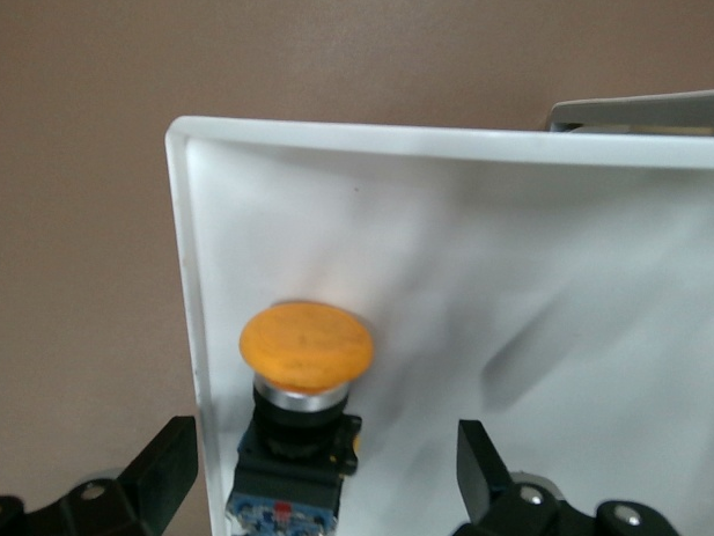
Please report the distance between the lens and the button at (303, 371).
13.5 cm
Which is the closer of the two, pixel (709, 212) or pixel (116, 338)?
pixel (709, 212)
So how far is pixel (709, 212) from the button at (303, 371)?
12.5 cm
Find the real distance, not the image one, between pixel (116, 338) and pixel (309, 387).
34.0 cm
What's the distance to pixel (309, 387) from the camera position?
13.7 cm
Of pixel (155, 521) and pixel (238, 212), which sits deeper in the scene?
pixel (238, 212)
Report the depth value at pixel (565, 485).
17.5 cm
Could you estimate how far pixel (593, 269) is from the camera?
13.7 cm
